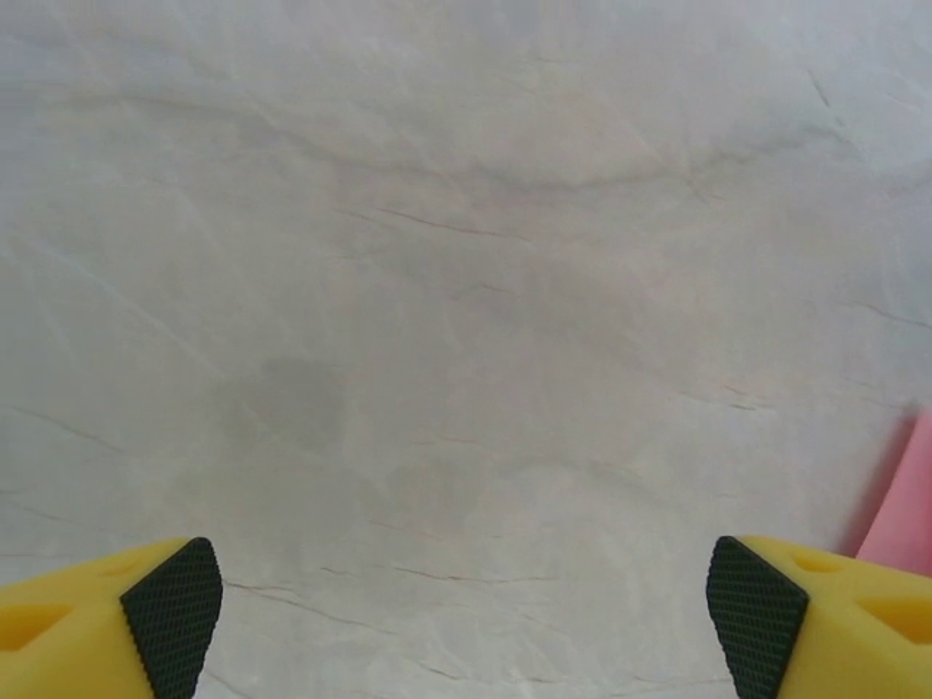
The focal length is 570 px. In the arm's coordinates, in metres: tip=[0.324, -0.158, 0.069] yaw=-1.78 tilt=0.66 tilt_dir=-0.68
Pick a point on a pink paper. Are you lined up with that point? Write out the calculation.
Pink paper: at (897, 542)
Going straight down, the gripper lands at: (391, 518)
Gap right in the image ~ 0.170 m
Gap up in the image ~ -0.017 m
Image right, in the arm's axes = (cos(yaw), sin(yaw)) = (cos(-1.78), sin(-1.78)) = (-0.208, -0.978)
Image up, in the arm's axes = (-sin(yaw), cos(yaw)) = (0.978, -0.208)
Move = gap right * image right + gap up * image up = 0.170 * (-0.208, -0.978) + (-0.017) * (0.978, -0.208) = (-0.052, -0.163) m
Goal = tip + move = (0.324, -0.158) + (-0.052, -0.163) = (0.272, -0.321) m
Distance to move = sqrt((-0.052)**2 + (-0.163)**2) = 0.171 m
Lined up (within 0.02 m)? 0.171 >= 0.02, so no
